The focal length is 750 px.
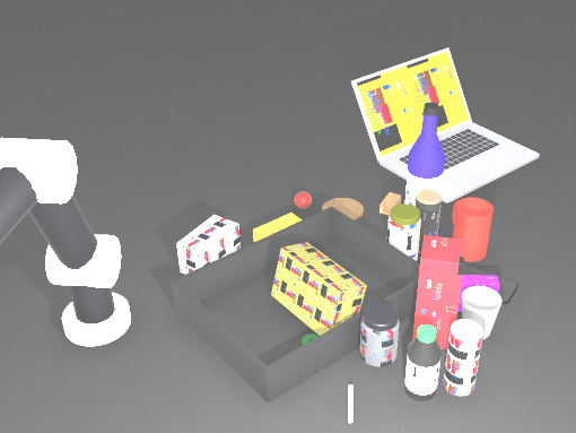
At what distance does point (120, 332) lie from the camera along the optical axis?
4.571ft

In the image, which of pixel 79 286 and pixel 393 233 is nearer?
pixel 79 286

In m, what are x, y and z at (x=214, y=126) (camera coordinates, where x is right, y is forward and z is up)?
(-0.208, 2.098, 0.254)

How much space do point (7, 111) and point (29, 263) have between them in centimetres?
78.1

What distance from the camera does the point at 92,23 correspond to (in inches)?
110.44

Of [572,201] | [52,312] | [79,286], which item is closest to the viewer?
[79,286]

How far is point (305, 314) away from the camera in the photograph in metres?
1.386

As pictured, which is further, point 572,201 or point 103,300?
point 572,201

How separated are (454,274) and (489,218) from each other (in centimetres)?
30.6

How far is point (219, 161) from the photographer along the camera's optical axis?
193.5 cm

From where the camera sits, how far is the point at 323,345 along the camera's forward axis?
128.9cm

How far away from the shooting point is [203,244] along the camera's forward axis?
150.6 centimetres

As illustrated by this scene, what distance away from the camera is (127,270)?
1566mm

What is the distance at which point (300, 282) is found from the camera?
138.4cm

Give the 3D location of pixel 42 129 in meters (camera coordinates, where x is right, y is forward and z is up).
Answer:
(-0.686, 2.100, 0.243)

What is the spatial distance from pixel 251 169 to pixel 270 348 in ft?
2.130

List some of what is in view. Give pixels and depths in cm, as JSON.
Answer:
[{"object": "bottle", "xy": [422, 364], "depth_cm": 120.8}, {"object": "can", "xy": [462, 356], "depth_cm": 120.7}, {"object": "jar", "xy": [404, 228], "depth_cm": 149.7}]

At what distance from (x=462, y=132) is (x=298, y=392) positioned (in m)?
1.011
